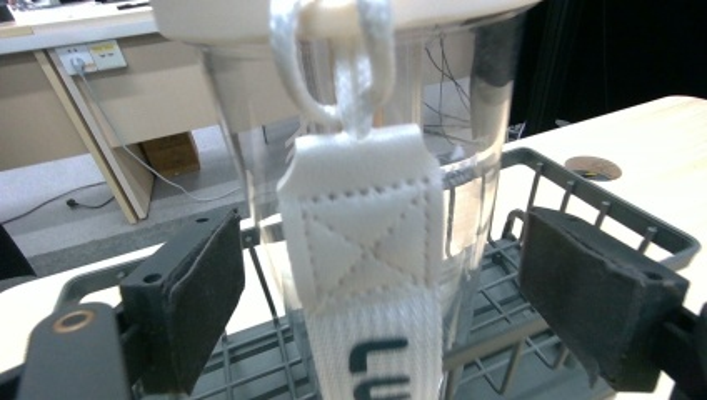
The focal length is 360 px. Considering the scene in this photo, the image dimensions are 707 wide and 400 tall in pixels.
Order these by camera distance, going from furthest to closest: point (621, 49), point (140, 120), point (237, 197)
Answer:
1. point (237, 197)
2. point (140, 120)
3. point (621, 49)

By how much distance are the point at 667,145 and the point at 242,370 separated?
47.8 centimetres

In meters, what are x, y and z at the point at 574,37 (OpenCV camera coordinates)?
(0.714, -0.527, 1.161)

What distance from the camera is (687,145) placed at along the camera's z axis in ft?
1.29

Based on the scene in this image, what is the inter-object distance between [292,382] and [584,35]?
4.447 feet

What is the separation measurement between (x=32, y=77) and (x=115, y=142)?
289 mm

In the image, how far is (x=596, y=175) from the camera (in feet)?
1.18

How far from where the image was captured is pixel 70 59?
1.12 meters

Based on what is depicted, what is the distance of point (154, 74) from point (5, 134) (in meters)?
0.51

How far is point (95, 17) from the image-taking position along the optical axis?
111.3 centimetres

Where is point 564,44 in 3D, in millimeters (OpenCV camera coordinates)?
(675, -501, 1151)

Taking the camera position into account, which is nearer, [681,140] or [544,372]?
[544,372]

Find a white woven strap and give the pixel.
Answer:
(362, 250)

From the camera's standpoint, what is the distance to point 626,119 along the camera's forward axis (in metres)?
0.46

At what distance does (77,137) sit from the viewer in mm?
1253

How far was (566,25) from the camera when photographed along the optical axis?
1118 millimetres

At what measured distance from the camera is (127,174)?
1.40 meters

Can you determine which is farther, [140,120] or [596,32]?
[140,120]
